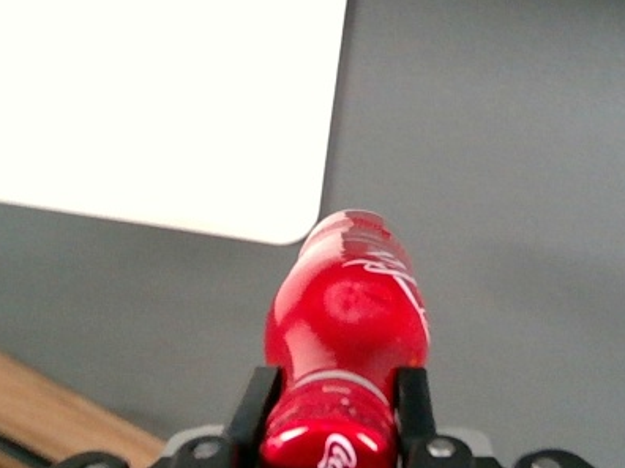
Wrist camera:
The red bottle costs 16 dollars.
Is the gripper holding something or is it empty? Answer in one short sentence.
The gripper is holding a red bottle.
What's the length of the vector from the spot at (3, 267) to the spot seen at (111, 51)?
About 22.1 centimetres apart.
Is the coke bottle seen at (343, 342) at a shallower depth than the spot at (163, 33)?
yes
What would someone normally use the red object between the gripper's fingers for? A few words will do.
Holding a drink
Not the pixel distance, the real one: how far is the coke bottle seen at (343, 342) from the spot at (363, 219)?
About 9.9 centimetres, straight-line.
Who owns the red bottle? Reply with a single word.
Unknown
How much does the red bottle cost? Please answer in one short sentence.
The red bottle costs 16 dollars.
